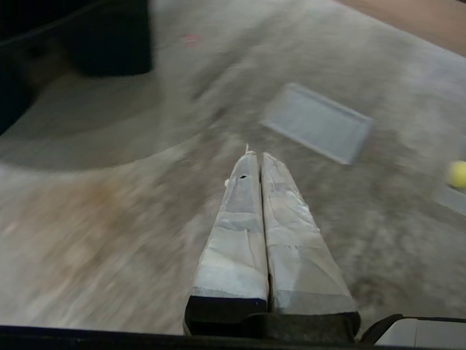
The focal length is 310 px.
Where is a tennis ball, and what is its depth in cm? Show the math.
Pixel: (462, 170)
Edge pixels: (461, 187), (465, 162)
Span in pixels = sqrt((465 - 461)^2 + (187 - 162)^2) = 25 px
Physical span: about 6.2 cm
Depth = focal length * physical span / span in pixels = 310 * 6.2 / 25 = 76.9 cm
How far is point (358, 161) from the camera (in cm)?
82.1
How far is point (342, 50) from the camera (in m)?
1.034
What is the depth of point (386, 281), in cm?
67.6
